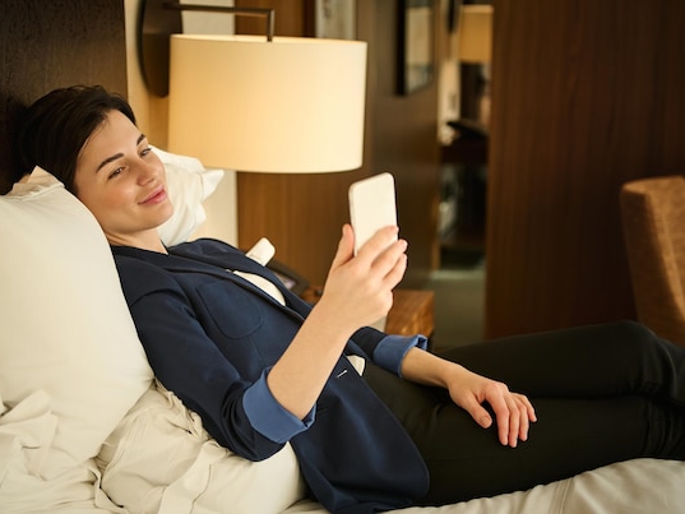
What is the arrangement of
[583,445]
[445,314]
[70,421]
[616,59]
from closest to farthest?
[70,421] → [583,445] → [616,59] → [445,314]

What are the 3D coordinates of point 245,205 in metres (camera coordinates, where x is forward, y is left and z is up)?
(2.99, 0.27, 0.14)

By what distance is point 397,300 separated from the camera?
267 centimetres

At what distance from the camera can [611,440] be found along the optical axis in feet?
5.70

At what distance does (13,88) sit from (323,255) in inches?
78.3

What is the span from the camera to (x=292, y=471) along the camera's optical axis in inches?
61.7

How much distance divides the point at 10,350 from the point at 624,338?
1.02 meters

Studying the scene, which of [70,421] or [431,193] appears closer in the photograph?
[70,421]

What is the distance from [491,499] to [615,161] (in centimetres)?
228

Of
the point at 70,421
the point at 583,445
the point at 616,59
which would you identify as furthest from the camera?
the point at 616,59

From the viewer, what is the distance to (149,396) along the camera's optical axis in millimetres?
1502

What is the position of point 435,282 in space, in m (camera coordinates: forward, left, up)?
(5.27, -0.46, -0.13)

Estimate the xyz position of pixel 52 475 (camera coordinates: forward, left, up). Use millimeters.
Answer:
(1382, 376, -284)

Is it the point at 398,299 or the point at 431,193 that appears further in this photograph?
the point at 431,193

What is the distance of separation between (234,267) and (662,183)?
1.59 metres

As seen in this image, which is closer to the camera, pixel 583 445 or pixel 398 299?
pixel 583 445

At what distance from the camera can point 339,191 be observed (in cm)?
369

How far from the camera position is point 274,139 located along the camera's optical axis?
2218mm

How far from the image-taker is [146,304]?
1.54 meters

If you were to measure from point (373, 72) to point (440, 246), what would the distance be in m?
2.07

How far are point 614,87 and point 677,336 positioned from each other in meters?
1.18

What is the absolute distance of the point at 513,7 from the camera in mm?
3688

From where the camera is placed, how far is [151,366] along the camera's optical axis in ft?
4.98
